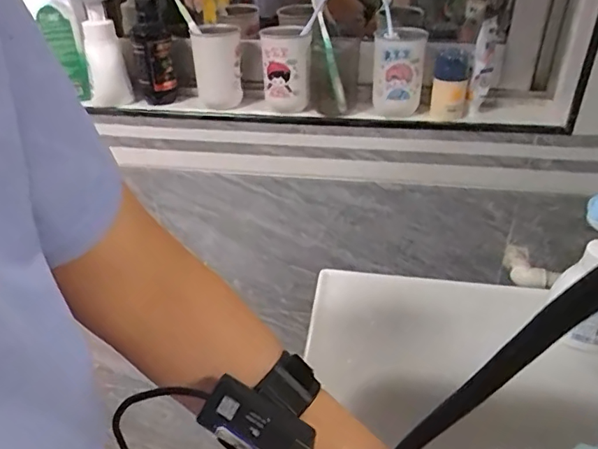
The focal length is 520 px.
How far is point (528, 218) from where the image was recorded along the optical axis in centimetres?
85.2

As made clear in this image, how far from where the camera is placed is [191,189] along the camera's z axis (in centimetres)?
92.3

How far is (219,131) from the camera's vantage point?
86.5 centimetres

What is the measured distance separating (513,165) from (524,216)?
89 mm

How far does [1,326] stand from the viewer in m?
0.21

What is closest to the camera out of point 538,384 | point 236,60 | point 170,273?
point 170,273

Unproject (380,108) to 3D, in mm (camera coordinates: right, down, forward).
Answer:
(129, -183, 815)

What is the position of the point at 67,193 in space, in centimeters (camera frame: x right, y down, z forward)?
(-12.0, -1.6, 26.6)

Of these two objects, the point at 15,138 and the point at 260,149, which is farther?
the point at 260,149

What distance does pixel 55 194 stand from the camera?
0.849 ft

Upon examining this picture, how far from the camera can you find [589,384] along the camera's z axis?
612 millimetres

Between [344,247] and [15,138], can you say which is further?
[344,247]

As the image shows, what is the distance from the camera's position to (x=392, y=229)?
36.15 inches

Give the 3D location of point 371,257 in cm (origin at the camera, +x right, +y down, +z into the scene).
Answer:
(13.3, 6.1, 94.6)

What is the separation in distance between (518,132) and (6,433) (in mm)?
765

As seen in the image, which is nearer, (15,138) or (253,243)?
(15,138)

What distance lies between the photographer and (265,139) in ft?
2.82

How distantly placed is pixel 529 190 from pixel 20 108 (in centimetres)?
81.7

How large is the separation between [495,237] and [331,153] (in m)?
0.32

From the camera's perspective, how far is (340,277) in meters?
0.76

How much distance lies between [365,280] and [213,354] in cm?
42.6

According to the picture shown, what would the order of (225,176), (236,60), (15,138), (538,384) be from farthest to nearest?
(225,176) → (236,60) → (538,384) → (15,138)

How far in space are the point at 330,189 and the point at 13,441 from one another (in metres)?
0.69
